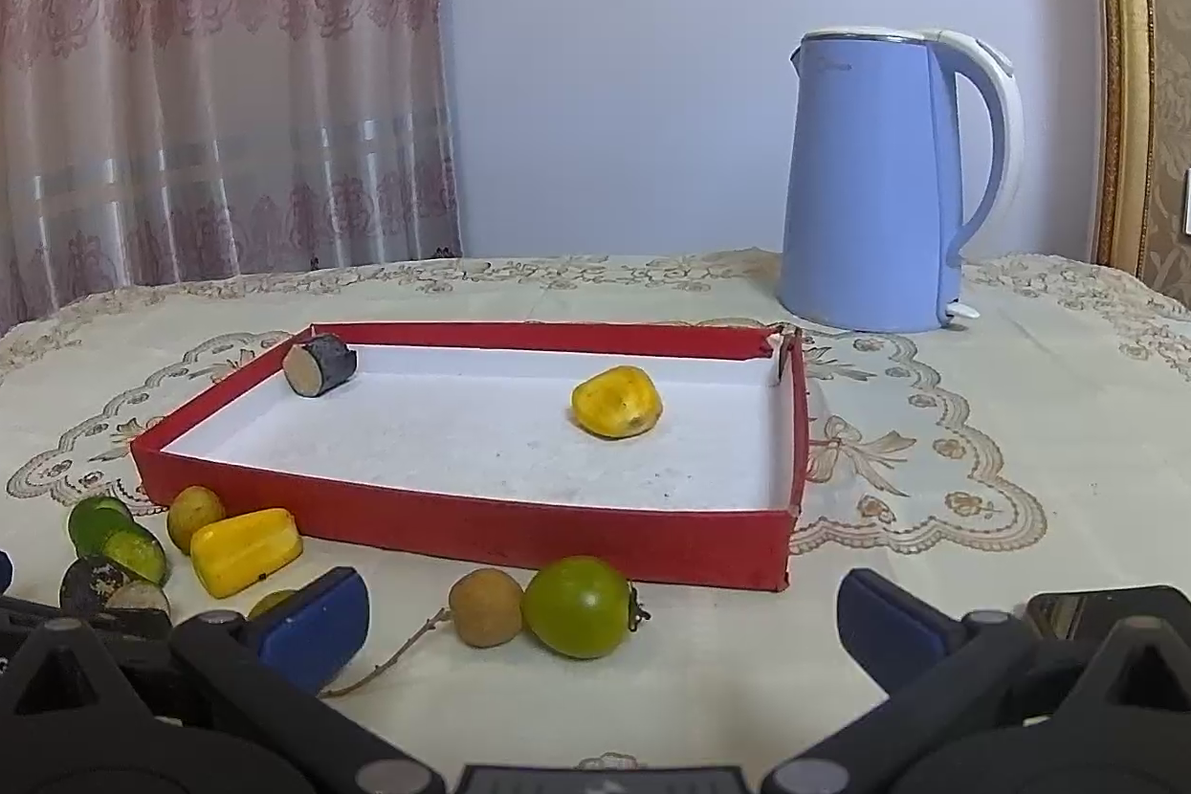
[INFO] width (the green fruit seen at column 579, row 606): 0.03 meters
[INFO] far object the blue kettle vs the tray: the blue kettle
